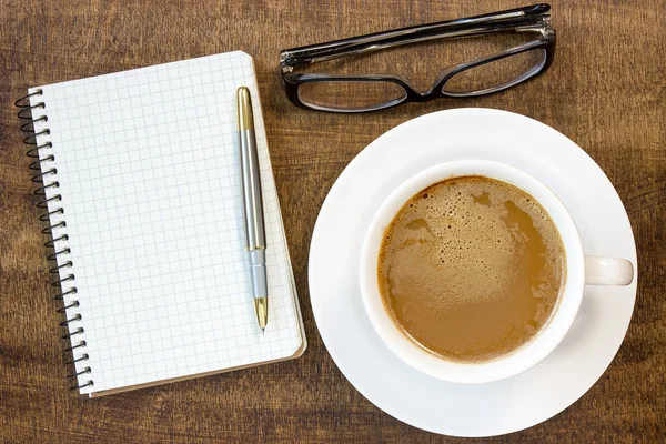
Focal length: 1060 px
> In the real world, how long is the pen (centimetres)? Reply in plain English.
The estimated length of the pen is 12cm.
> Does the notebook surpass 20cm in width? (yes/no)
No.
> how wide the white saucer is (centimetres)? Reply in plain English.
Edge to edge, the white saucer spans 15cm.
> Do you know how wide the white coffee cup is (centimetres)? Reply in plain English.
The span of the white coffee cup from edge to edge is 10cm.
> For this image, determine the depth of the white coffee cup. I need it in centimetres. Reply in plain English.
The white coffee cup sits 47cm from the camera.
